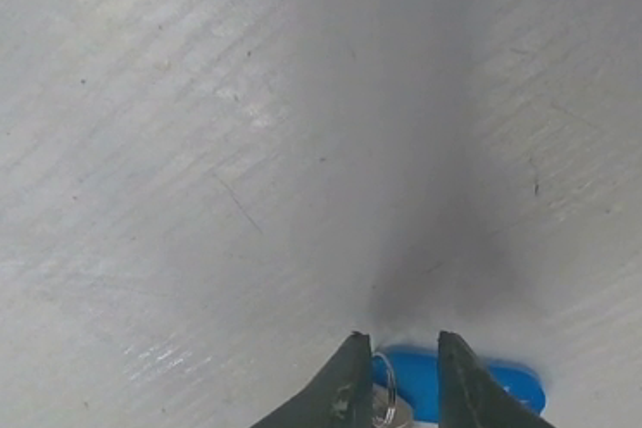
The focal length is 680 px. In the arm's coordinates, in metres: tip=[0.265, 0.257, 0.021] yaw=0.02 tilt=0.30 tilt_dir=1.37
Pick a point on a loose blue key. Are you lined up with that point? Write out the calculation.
Loose blue key: pixel (416, 385)
Going straight down, the gripper lands at: (401, 321)
Offset right in the image: about 0.003 m
Offset up in the image: about -0.018 m
Image right, in the arm's axes = (cos(yaw), sin(yaw)) = (cos(0.02), sin(0.02)) = (1.000, 0.020)
Image up, in the arm's axes = (-sin(yaw), cos(yaw)) = (-0.020, 1.000)
Move = offset right * image right + offset up * image up = 0.003 * (1.000, 0.020) + (-0.018) * (-0.020, 1.000) = (0.003, -0.018) m
Target = tip + move = (0.265, 0.257) + (0.003, -0.018) = (0.268, 0.239) m
Distance to move = sqrt(0.003^2 + (-0.018)^2) = 0.018 m
Lined up (within 0.02 m)? 0.018 < 0.02, so yes
